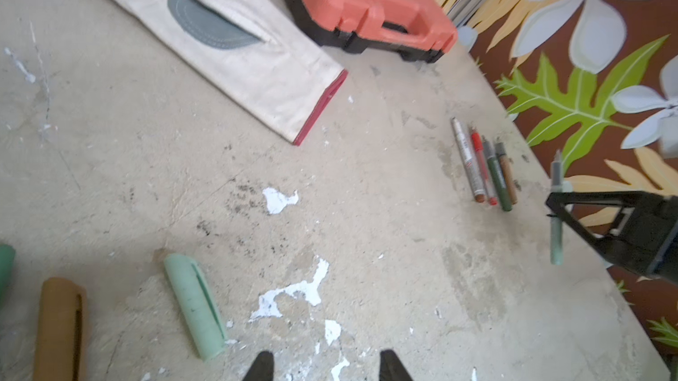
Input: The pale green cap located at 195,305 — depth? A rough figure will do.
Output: 162 mm.
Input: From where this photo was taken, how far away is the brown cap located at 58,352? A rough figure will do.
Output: 130 mm.
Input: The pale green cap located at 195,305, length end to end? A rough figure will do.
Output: 57 mm.
